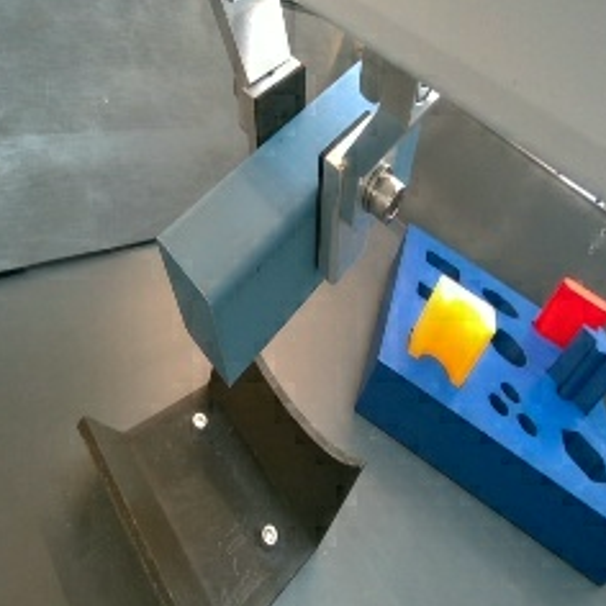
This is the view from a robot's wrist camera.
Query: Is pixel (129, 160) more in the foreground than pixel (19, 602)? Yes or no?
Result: no
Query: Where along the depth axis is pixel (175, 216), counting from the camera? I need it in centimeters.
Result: 40.8
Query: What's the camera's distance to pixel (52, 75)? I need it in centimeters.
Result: 33.3
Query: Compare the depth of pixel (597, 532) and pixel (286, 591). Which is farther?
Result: pixel (597, 532)
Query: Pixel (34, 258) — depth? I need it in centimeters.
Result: 31.4
